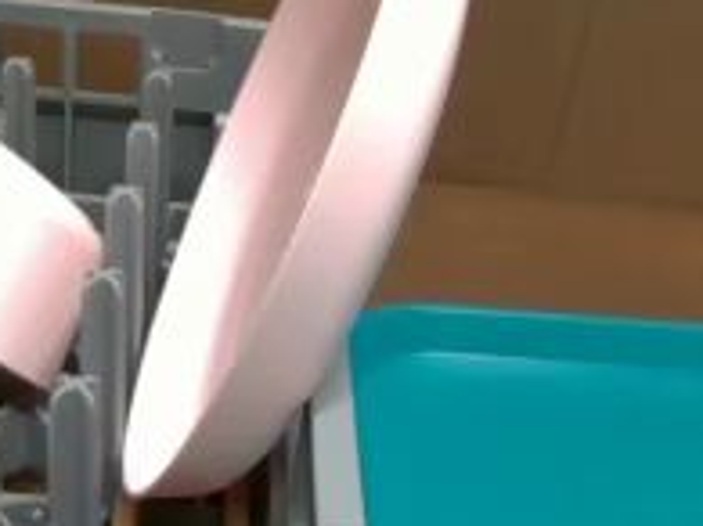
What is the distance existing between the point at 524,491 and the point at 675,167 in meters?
0.29

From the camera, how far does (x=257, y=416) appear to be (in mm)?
242

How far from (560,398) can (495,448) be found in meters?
0.05

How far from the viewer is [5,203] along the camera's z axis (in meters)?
0.31

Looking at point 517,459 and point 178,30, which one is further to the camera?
point 178,30

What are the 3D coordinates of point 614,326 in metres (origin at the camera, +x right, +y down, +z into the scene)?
(0.105, 0.026, 0.471)

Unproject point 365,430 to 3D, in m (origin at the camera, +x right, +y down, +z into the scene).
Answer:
(0.005, 0.059, 0.409)

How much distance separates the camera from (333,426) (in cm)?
23.8

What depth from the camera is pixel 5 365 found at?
0.31m

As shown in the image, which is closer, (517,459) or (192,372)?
(192,372)

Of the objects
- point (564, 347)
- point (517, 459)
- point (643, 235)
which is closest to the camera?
point (517, 459)

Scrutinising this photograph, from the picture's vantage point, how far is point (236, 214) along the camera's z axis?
0.38m

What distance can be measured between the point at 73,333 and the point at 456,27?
6.31 inches

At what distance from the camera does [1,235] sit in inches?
12.12

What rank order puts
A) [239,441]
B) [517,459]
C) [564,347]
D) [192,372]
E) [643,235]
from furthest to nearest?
[643,235]
[564,347]
[517,459]
[192,372]
[239,441]

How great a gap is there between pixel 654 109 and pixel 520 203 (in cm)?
8.4

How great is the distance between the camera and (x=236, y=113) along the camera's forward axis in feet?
1.28

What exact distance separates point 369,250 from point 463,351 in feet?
0.79

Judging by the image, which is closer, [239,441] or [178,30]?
[239,441]

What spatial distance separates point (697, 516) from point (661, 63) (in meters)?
0.28

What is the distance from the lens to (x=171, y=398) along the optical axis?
0.34 metres

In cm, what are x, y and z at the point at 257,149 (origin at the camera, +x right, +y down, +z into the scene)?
(-3.0, -3.6, 38.0)

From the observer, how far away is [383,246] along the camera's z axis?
230mm
